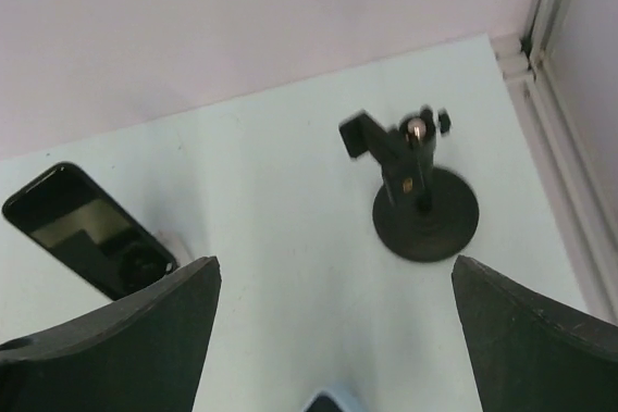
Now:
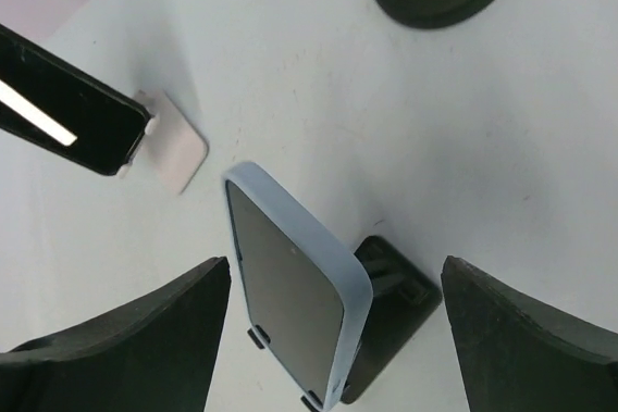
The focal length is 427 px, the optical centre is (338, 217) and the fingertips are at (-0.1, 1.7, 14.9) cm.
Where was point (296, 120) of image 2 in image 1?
[296, 294]
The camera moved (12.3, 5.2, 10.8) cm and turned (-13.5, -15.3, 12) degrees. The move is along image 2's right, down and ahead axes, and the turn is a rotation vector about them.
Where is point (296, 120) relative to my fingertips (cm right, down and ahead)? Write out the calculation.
Match in image 1: (296, 294)
Lens distortion: small
With the camera's turn undone = (296, 294) rotated by (13.5, 15.3, -12) degrees = (417, 188)
Disparity in x = 417 - 296 = 121 px
Pixels from centre = 417 - 338 = 79 px
Depth = (focal length · move right - pixels from centre · move ahead) / disparity = (427 · 12.3 - 79 · 10.8) / 121 = (5252.1 - 853.2) / 121 = 4398.9 / 121 = 36.4 cm
Right of the camera = (x - centre x) · depth / focal length = (296 - 338) · 36.4 / 427 = -3.6 cm
Down from the camera = (y - centre y) · depth / focal length = (120 - 217) · 36.4 / 427 = -8.3 cm
From the fingertips = (right, down, depth) - fingertips = (-3.6, -8.3, 36.4) - (-0.1, 1.7, 14.9) = (-3.5, -10.0, 21.5) cm
Between the fingers? no
